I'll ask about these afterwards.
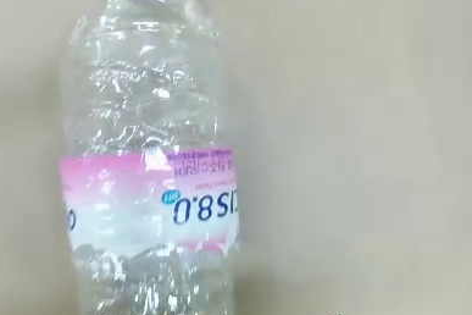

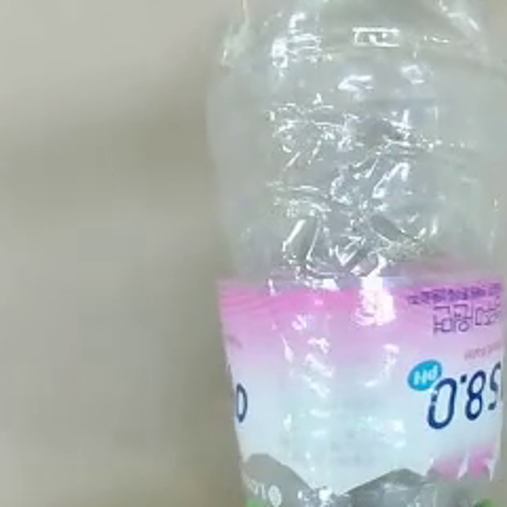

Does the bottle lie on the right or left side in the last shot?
right
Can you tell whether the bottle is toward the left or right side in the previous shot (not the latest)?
left
